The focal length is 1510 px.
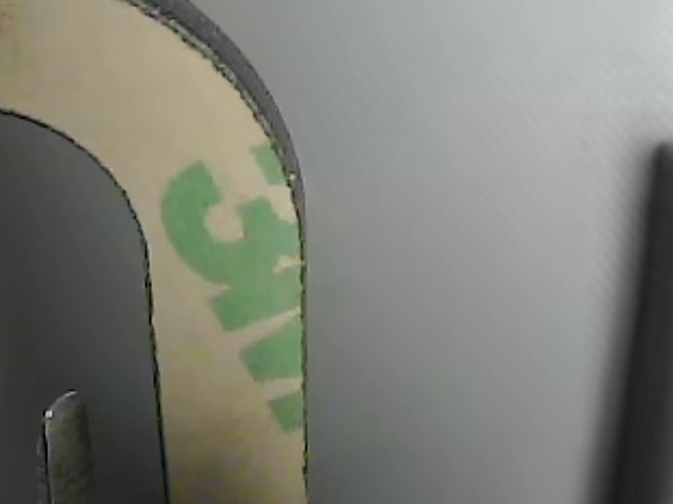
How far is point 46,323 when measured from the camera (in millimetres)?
188

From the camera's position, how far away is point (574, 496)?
7.52 inches

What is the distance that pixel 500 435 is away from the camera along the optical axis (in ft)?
0.622

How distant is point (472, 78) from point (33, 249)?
59mm

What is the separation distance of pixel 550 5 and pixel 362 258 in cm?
3.9

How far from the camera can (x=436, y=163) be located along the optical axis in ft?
0.599

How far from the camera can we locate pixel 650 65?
17.9 centimetres

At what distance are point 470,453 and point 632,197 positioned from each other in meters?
0.039

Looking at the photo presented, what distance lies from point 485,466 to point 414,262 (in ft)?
0.093

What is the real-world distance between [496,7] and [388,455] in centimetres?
5.8

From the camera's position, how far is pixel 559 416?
0.619ft

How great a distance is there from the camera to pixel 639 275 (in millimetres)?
184

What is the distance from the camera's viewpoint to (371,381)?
0.189 m

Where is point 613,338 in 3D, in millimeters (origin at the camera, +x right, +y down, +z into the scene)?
(35, 11, 186)

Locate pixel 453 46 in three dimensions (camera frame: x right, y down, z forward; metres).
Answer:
(0.014, -0.025, 0.179)

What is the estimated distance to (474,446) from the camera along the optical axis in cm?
19.0

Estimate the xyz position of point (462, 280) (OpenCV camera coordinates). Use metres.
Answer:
(0.016, 0.003, 0.186)
